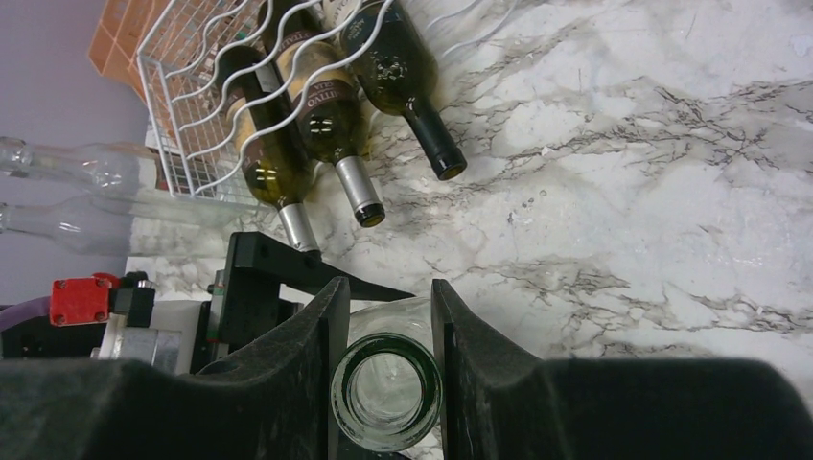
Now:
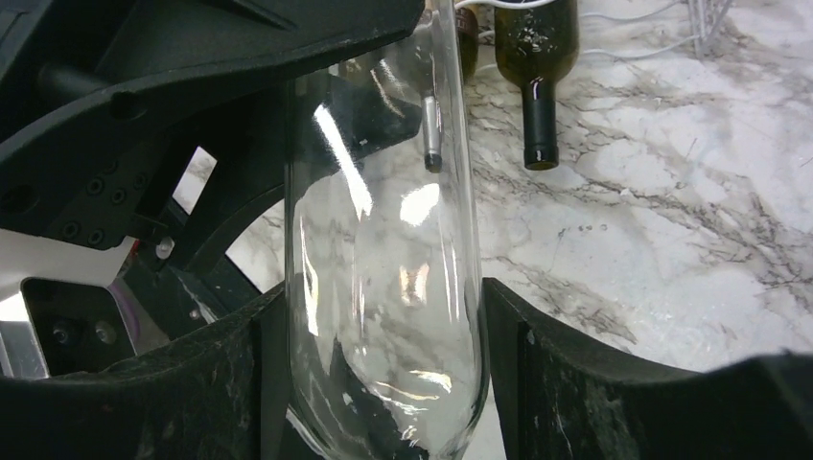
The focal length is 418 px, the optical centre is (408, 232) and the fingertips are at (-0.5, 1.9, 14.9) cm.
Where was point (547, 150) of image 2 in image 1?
[450, 155]
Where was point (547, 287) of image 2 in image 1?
[523, 274]
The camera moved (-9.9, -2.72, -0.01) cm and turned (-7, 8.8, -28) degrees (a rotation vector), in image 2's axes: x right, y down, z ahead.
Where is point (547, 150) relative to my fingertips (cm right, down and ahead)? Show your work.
Same point in image 1: (450, 155)
Lens distortion: small
Without the rotation = (450, 155) rotated by (7, -8.8, 28) degrees = (433, 118)
Disparity in x = 433 - 547 = -114 px
Pixels from centre = 433 - 408 = 25 px
Depth = (focal length × move right - pixels from centre × move ahead) / disparity = (418 × (-9.9) - 25 × (-0.01)) / (-114) = (-4138.2 - (-0.25)) / (-114) = -4137.95 / (-114) = 36.3 cm
Right of the camera ≈ 12.2 cm
Down from the camera ≈ -7.2 cm
Offset = (right, down, depth) - fingertips = (12.2, -7.2, 36.3) - (-0.5, 1.9, 14.9) = (12.7, -9.1, 21.4) cm
Is that point where the fingertips would close? no
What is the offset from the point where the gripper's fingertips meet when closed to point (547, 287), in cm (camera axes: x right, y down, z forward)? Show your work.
Same point in image 1: (523, 274)
Lens distortion: small
Without the rotation = (523, 274) rotated by (7, -8.8, 28) degrees = (438, 256)
Disparity in x = 438 - 547 = -109 px
Pixels from centre = 438 - 408 = 30 px
Depth = (focal length × move right - pixels from centre × move ahead) / disparity = (418 × (-9.9) - 30 × (-0.01)) / (-109) = (-4138.2 - (-0.3)) / (-109) = -4137.9 / (-109) = 38.0 cm
Right of the camera = (x - centre x) × depth / focal length = (547 - 408) × 38.0 / 418 = 12.6 cm
Down from the camera = (y - centre y) × depth / focal length = (287 - 232) × 38.0 / 418 = 5.0 cm
Offset = (right, down, depth) - fingertips = (12.6, 5.0, 38.0) - (-0.5, 1.9, 14.9) = (13.1, 3.1, 23.1) cm
Is that point where the fingertips would close? no
